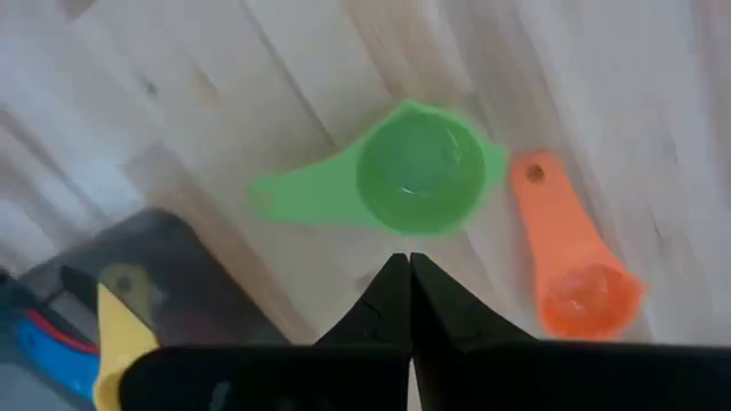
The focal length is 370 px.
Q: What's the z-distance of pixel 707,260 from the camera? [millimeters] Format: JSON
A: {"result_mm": 253}
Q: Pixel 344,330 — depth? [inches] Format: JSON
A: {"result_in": 2.5}
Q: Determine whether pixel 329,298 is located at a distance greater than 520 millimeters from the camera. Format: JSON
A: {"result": false}
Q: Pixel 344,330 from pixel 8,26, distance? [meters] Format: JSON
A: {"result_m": 0.271}
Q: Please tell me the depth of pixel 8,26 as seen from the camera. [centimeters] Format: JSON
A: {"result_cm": 20.4}
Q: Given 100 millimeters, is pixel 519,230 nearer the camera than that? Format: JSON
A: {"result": false}
